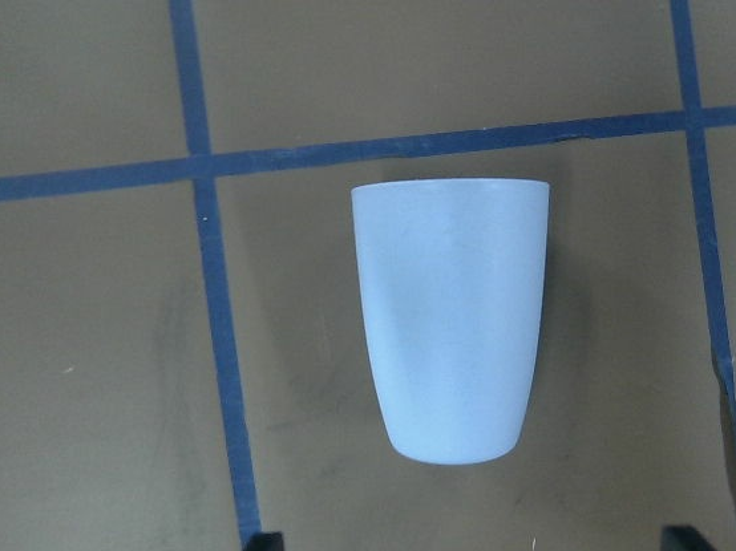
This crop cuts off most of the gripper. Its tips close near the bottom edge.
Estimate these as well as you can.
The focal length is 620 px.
What's the approach distance from the fingertips to the cup at (451, 248)?
6.2 centimetres or so.
How far do I need to slide sideways to line up with the cup at (451, 248)?
About 0.3 centimetres left, I think.
Teleop question: on the wrist feed, do I drive up or down to aim at the cup at (451, 248)?
Should be up.
